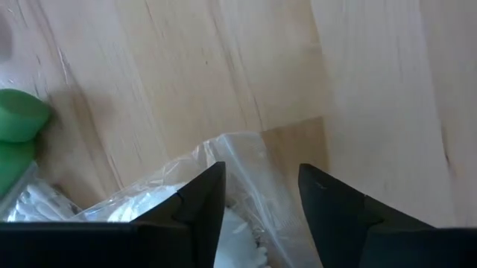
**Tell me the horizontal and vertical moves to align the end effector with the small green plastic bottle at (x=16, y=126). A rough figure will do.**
left 12 centimeters and up 2 centimeters

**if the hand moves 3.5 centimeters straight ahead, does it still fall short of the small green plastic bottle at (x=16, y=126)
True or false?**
false

